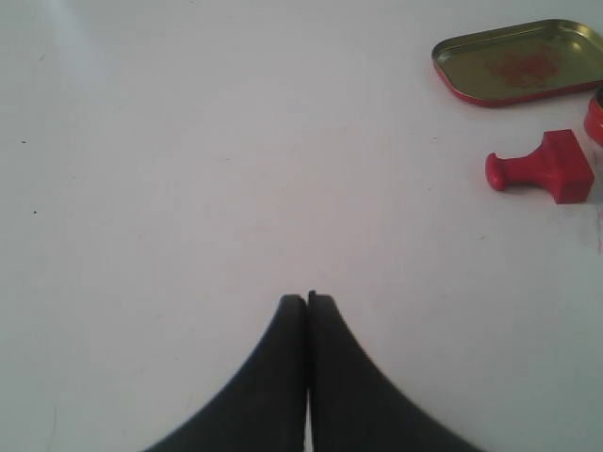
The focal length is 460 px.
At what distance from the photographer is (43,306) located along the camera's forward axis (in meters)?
0.244

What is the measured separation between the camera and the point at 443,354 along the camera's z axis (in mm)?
214

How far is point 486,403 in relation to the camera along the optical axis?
0.653 feet

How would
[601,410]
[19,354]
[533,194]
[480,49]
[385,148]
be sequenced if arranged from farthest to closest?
[480,49]
[385,148]
[533,194]
[19,354]
[601,410]

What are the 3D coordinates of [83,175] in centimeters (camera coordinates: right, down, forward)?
(-14.3, -1.9, 30.9)

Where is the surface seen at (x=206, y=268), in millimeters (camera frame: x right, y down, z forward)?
(-51, 35, 253)

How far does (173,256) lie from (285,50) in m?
0.224

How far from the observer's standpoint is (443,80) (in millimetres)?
354

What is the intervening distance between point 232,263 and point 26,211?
0.139 m

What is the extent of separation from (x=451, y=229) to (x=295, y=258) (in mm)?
90

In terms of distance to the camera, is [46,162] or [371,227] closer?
[371,227]

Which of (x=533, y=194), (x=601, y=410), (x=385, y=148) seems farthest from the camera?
(x=385, y=148)

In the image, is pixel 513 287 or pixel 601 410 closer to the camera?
pixel 601 410

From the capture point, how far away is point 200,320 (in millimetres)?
233

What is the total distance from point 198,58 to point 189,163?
0.133 meters

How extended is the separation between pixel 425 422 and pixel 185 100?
33.2 cm

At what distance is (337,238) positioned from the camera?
10.30 inches

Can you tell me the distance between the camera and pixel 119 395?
0.210m

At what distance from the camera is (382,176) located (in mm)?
293

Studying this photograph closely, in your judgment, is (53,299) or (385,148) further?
(385,148)

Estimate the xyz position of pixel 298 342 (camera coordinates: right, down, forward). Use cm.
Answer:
(0.0, 2.7, 9.1)

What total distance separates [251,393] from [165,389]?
156 millimetres

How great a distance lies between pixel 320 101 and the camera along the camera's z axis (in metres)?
0.350
